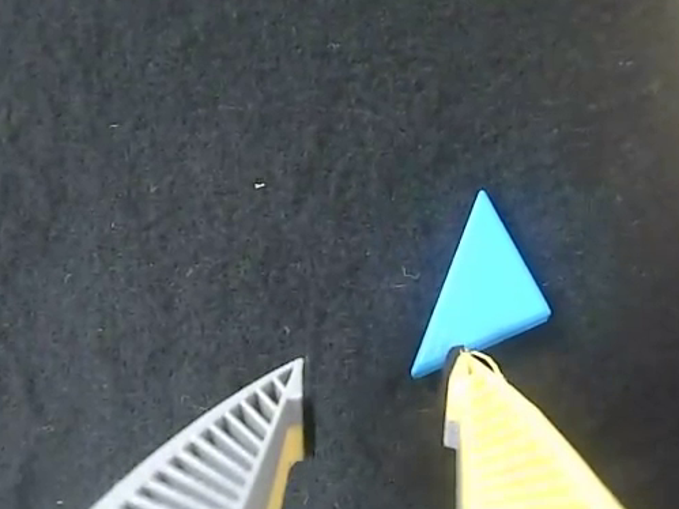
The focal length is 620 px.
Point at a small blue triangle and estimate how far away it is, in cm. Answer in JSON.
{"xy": [486, 291], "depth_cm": 14.0}
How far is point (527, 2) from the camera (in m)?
0.162
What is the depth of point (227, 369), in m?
0.158
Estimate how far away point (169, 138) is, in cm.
18.0
